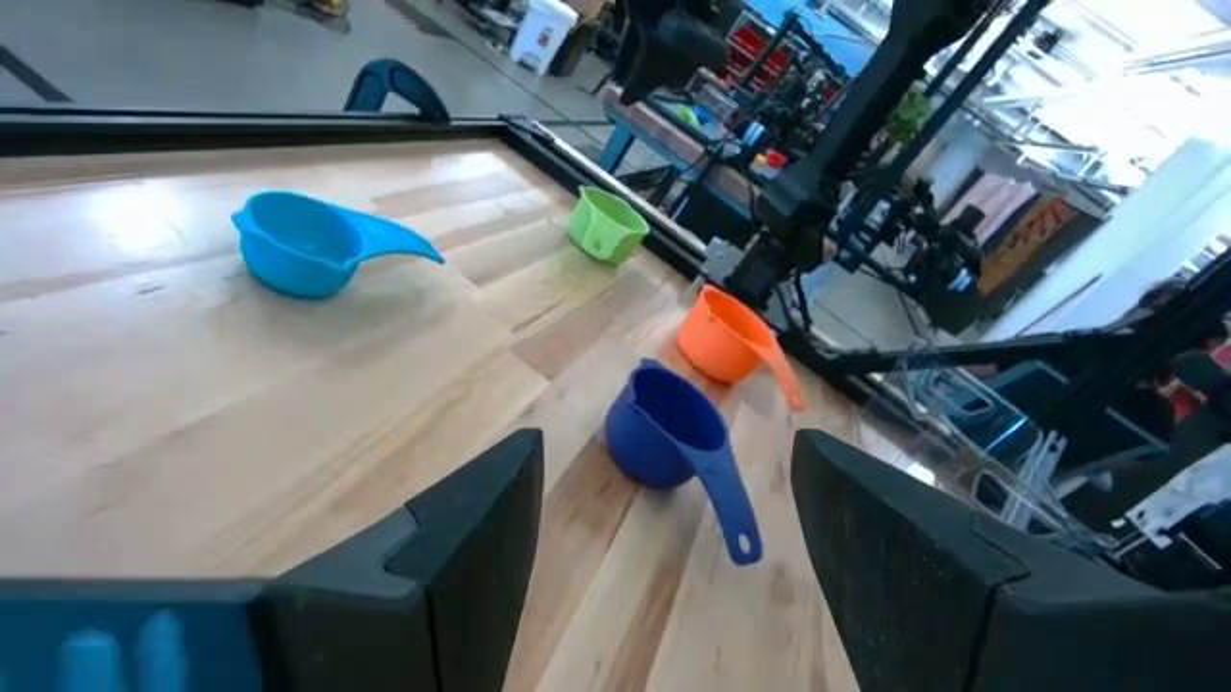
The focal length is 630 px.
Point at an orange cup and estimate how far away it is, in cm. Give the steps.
Location: (724, 337)
Endpoints: (685, 316), (799, 384)
Size in pixels = √((799 - 685)² + (384 - 316)²) = 133 px
Real size ≈ 12.0 cm
Distance from the camera = focal length · real size / size in pixels = 630 · 12.0 / 133 = 56.8 cm
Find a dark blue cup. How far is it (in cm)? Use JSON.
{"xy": [647, 420], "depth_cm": 37.4}
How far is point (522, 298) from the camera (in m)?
0.500
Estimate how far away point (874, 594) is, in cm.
8.1
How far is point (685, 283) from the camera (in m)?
0.757
